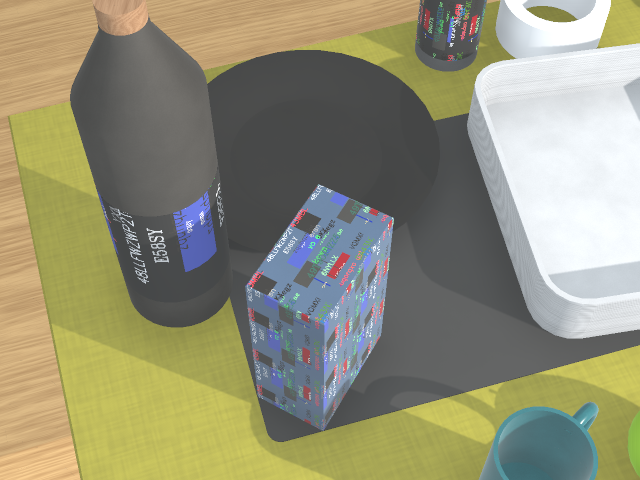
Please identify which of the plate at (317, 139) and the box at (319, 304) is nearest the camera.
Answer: the box
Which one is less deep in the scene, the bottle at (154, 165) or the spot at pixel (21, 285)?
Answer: the bottle at (154, 165)
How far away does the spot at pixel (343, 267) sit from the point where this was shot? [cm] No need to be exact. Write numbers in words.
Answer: sixty-three centimetres
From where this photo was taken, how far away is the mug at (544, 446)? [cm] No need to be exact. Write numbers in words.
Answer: seventy centimetres
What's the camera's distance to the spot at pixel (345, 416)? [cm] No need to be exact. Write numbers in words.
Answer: seventy-five centimetres
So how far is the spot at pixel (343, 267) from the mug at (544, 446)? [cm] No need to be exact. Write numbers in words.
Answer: twenty centimetres
